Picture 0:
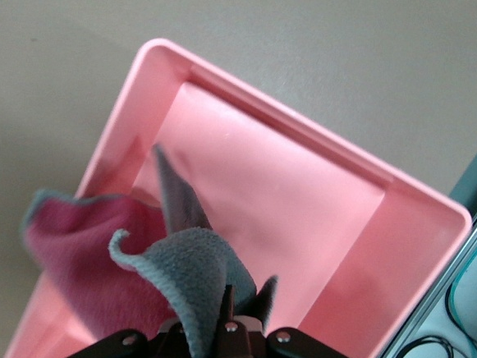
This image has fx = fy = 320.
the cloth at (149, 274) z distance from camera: 11.6 centimetres
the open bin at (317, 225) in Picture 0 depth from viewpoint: 31.2 centimetres
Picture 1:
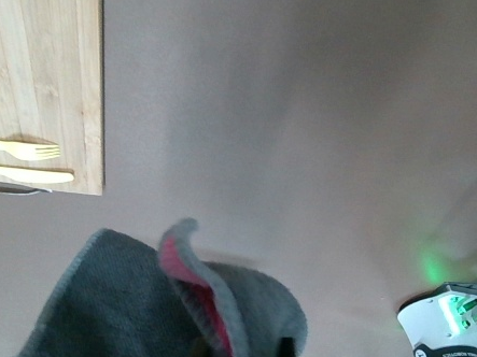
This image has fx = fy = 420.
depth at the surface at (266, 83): 47.3 centimetres
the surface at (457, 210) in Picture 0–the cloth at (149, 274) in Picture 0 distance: 18.9 centimetres
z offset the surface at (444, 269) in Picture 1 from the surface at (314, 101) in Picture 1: 29.4 centimetres
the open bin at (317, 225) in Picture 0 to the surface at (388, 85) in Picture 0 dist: 14.4 centimetres
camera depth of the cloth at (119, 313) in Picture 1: 16.6 centimetres
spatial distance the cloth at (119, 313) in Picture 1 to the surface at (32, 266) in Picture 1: 64.1 centimetres
